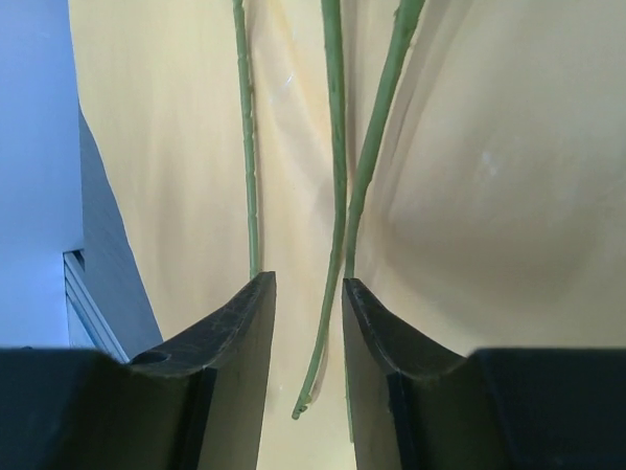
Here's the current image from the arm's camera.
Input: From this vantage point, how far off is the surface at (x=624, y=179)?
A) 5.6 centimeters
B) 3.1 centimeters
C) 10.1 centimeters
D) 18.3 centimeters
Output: C
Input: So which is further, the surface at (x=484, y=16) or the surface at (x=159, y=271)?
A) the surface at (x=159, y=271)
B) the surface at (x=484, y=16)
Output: A
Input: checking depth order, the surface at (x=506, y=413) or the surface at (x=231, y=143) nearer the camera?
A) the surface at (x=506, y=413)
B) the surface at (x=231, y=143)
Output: A
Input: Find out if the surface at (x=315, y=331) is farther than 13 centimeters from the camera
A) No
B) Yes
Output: B
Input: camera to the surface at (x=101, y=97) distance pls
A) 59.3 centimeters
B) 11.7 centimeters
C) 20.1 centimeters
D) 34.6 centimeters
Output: D
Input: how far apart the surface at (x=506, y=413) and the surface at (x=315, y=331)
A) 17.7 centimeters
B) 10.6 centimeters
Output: A
